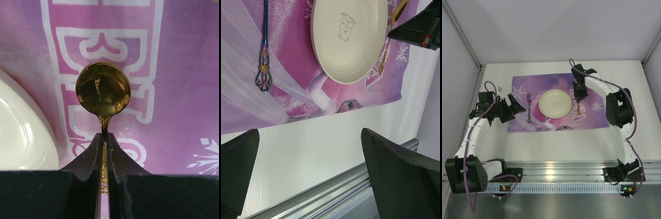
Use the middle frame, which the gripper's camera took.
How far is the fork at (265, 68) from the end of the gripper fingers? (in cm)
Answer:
13.9 centimetres.
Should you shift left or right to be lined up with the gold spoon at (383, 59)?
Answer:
Right.
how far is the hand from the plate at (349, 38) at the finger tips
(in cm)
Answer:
25.3 centimetres.
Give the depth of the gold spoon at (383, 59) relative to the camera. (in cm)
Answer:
43.8 centimetres.
